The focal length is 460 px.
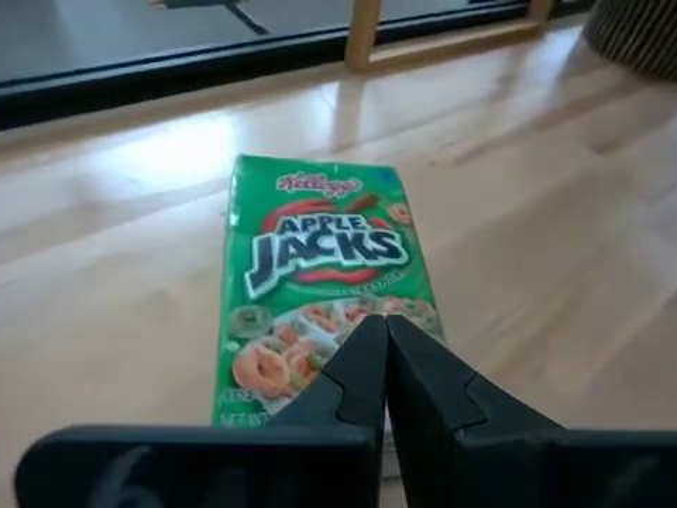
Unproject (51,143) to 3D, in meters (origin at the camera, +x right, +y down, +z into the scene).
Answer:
(-0.156, -0.060, 0.249)

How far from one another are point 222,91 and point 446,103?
168 millimetres

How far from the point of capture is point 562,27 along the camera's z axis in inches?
20.46

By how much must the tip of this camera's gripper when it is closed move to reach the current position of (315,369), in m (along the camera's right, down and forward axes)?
(-0.019, 0.014, 0.025)

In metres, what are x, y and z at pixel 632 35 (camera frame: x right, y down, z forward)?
(0.284, -0.211, 0.434)

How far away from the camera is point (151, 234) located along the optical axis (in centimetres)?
21.6

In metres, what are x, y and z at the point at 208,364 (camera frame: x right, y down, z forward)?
(-0.050, 0.043, 0.177)

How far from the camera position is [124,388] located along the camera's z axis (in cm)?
16.6

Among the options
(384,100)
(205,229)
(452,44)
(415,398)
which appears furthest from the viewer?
(452,44)

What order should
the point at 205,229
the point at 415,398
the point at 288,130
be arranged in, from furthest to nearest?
1. the point at 288,130
2. the point at 205,229
3. the point at 415,398

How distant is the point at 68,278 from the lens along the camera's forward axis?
19.4cm

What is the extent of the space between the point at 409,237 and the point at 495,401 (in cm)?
11.2

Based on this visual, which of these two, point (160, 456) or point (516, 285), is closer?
point (160, 456)

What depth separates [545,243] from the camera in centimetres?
25.7

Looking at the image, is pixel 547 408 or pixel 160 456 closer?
pixel 160 456

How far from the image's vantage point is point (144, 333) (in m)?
0.182

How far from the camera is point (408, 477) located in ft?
0.263

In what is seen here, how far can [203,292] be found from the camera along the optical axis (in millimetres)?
199

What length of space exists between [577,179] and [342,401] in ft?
0.995

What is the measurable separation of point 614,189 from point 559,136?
0.064 m

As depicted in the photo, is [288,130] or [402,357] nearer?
[402,357]

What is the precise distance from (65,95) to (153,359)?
0.581 feet

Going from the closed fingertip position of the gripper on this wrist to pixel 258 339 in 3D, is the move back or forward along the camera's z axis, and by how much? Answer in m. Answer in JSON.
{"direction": "forward", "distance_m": 0.029}

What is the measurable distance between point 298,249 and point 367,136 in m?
0.162

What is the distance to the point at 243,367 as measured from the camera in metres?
0.132

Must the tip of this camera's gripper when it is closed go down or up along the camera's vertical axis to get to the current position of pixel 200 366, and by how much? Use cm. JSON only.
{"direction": "down", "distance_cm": 2.3}

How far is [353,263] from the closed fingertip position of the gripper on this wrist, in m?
0.055
